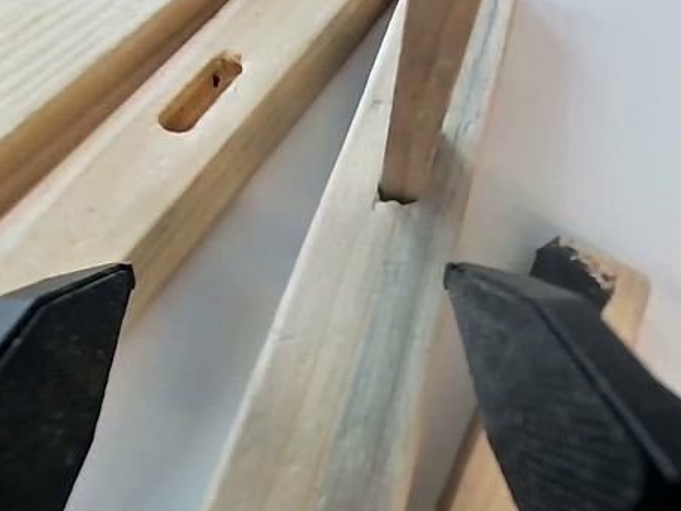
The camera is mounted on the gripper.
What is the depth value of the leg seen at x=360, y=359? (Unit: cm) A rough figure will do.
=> Looks like 10 centimetres.
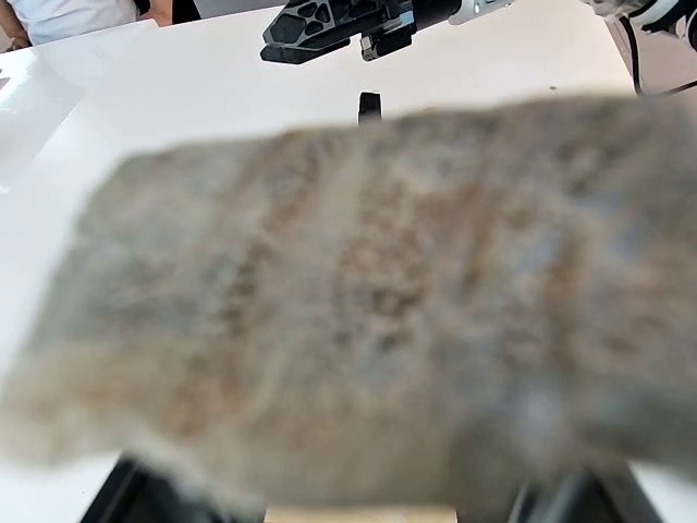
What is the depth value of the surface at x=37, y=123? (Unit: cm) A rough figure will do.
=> Looks like 53 centimetres.
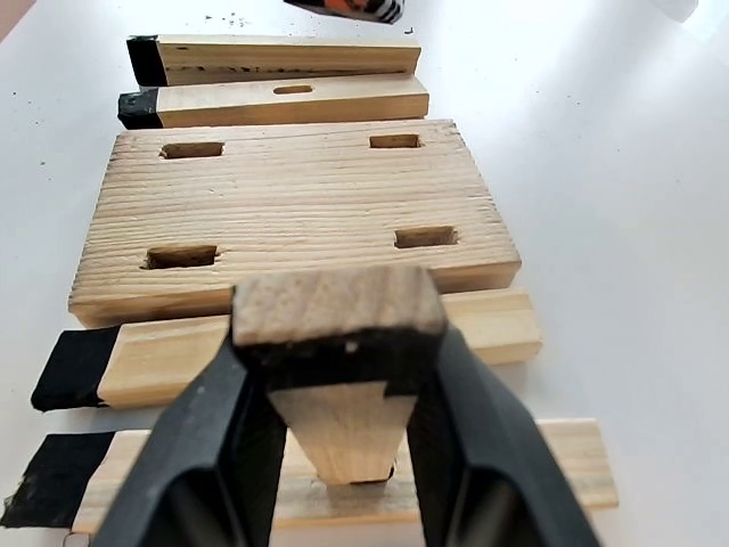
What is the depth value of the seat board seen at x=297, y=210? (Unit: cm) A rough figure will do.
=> Looks like 19 centimetres.
